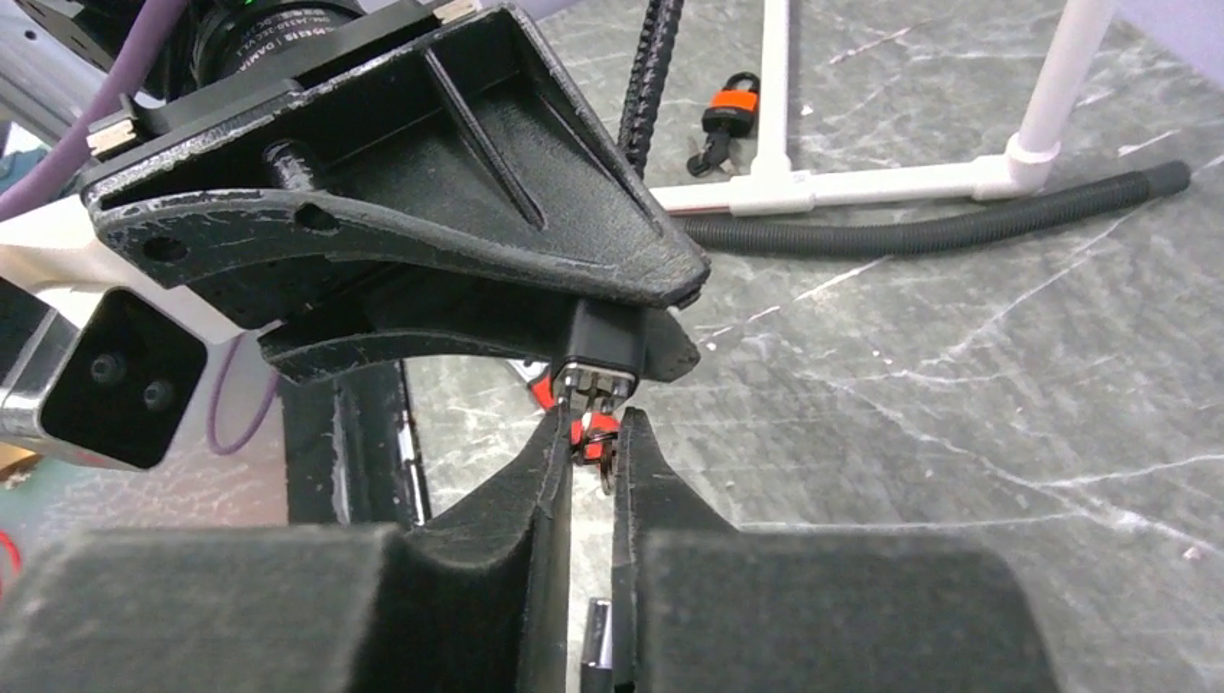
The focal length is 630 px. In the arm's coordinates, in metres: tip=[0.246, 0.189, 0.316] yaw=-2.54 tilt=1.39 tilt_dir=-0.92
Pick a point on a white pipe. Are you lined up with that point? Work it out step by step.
White pipe: pixel (771, 165)
Spot straight below the gripper: (599, 422)
Gap right in the picture ≈ 0.061 m
Gap up in the picture ≈ 0.336 m
Picture right, in the arm's axes = (cos(yaw), sin(yaw)) = (cos(-2.54), sin(-2.54)) = (-0.824, -0.566)
Picture up, in the arm's axes = (-sin(yaw), cos(yaw)) = (0.566, -0.824)
Move = gap right · picture right + gap up · picture up = 0.061 · (-0.824, -0.566) + 0.336 · (0.566, -0.824) = (0.140, -0.311) m
Goal = tip + move = (0.246, 0.189) + (0.140, -0.311) = (0.386, -0.122) m
Distance to move = √(0.140² + (-0.311)²) = 0.341 m
Lined up (within 0.02 m)? 0.341 ≥ 0.02, so no
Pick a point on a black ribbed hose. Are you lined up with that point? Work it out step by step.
Black ribbed hose: pixel (745, 237)
Spot straight below the gripper: (599, 422)
Gap right in the picture ≈ 0.033 m
Gap up in the picture ≈ 0.274 m
Picture right, in the arm's axes = (cos(yaw), sin(yaw)) = (cos(-2.54), sin(-2.54)) = (-0.824, -0.566)
Picture up, in the arm's axes = (-sin(yaw), cos(yaw)) = (0.566, -0.824)
Move = gap right · picture right + gap up · picture up = 0.033 · (-0.824, -0.566) + 0.274 · (0.566, -0.824) = (0.128, -0.244) m
Goal = tip + move = (0.246, 0.189) + (0.128, -0.244) = (0.374, -0.055) m
Distance to move = √(0.128² + (-0.244)²) = 0.276 m
Lined up (within 0.02 m)? 0.276 ≥ 0.02, so no
